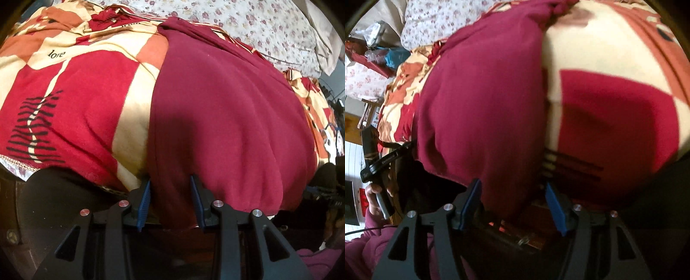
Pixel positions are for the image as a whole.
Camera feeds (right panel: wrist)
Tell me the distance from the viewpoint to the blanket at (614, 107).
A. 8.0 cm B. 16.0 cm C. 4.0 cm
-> A.
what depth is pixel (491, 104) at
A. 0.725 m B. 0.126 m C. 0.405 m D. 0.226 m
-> B.
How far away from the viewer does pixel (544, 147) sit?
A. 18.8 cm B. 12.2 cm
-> B.
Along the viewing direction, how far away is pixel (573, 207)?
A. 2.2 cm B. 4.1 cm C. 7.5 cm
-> C.
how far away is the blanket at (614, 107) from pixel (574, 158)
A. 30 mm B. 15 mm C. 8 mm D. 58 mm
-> D.
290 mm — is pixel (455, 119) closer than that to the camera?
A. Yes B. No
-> A.
